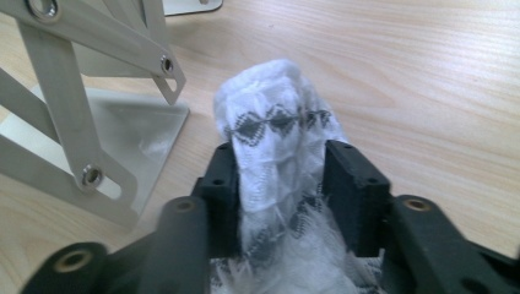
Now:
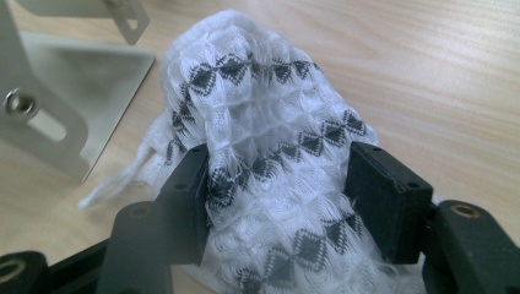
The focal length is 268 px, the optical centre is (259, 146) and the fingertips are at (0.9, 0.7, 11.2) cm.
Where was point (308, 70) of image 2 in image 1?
[328, 120]
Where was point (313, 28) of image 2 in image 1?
[333, 77]
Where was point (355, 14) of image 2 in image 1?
[371, 62]
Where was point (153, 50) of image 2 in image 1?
[187, 102]
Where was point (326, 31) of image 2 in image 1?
[346, 80]
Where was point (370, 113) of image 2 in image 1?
[391, 163]
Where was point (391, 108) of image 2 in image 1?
[410, 157]
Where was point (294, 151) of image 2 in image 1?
[315, 202]
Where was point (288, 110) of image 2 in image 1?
[311, 159]
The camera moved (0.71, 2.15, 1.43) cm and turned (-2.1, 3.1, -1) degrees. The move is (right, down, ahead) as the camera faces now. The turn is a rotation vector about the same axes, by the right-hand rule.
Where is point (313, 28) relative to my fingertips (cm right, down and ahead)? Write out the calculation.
In image 1: (333, 77)
Lens distortion: small
With the camera's turn undone = (333, 77) rotated by (2.1, -3.1, 1) degrees = (320, 69)
Parallax in y = 69 − 28 = 41 px
Pixels from centre = 69 − 146 = -77 px
Depth = (focal length × move down − pixels from centre × move ahead) / parallax = (268 × 2.15 − (-77) × 1.43) / 41 = (576.2 − (-110.11)) / 41 = 686.31 / 41 = 16.7 cm
Right of the camera = (x − centre x) × depth / focal length = (313 − 259) × 16.7 / 268 = 3.4 cm
Down from the camera = (y − centre y) × depth / focal length = (28 − 146) × 16.7 / 268 = -7.4 cm
From the fingertips = (right, down, depth) − fingertips = (3.4, -7.4, 16.7) − (0.9, 0.7, 11.2) = (2.5, -8.1, 5.5) cm
Is that point where the fingertips would close? no
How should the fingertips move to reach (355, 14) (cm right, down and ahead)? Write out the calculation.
In image 1: (371, 62)
Lens distortion: small
With the camera's turn undone = (371, 62) rotated by (2.1, -3.1, 1) degrees = (357, 55)
Parallax in y = 55 − 14 = 41 px
Pixels from centre = 55 − 146 = -91 px
Depth = (focal length × move down − pixels from centre × move ahead) / parallax = (268 × 2.15 − (-91) × 1.43) / 41 = (576.2 − (-130.13)) / 41 = 706.33 / 41 = 17.2 cm
Right of the camera = (x − centre x) × depth / focal length = (355 − 259) × 17.2 / 268 = 6.2 cm
Down from the camera = (y − centre y) × depth / focal length = (14 − 146) × 17.2 / 268 = -8.5 cm
From the fingertips = (right, down, depth) − fingertips = (6.2, -8.5, 17.2) − (0.9, 0.7, 11.2) = (5.3, -9.2, 6.0) cm
Is that point where the fingertips would close? no
